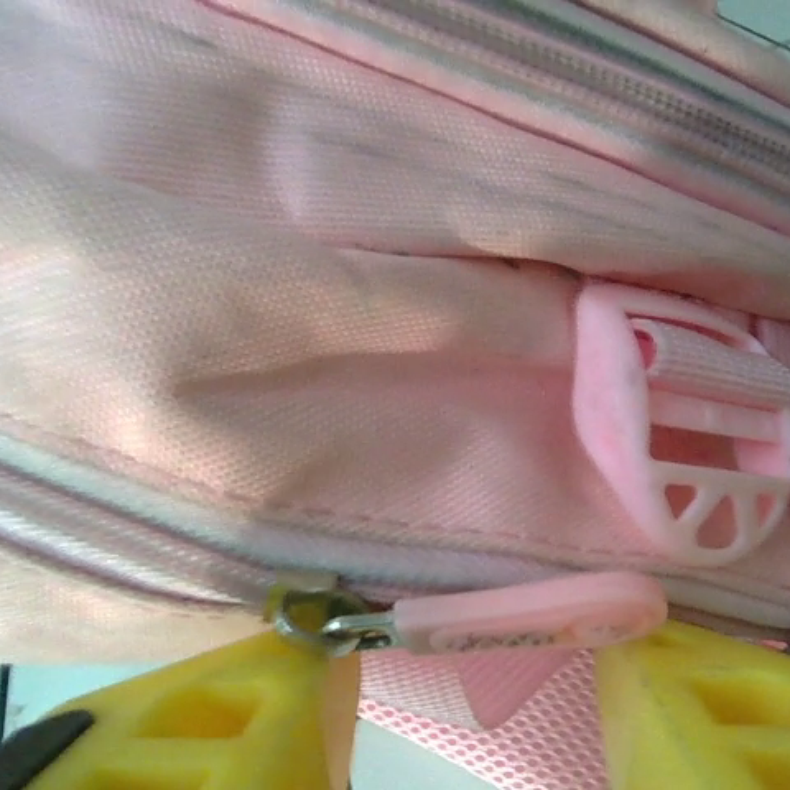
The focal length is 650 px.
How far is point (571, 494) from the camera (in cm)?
8.5
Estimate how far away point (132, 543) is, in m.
0.072
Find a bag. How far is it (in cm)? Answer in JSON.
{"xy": [404, 300], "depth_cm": 7.9}
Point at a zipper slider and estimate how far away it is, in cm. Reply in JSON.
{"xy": [583, 609], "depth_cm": 6.9}
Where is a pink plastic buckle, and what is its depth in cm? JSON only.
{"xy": [685, 420], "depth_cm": 8.6}
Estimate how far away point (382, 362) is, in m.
0.081
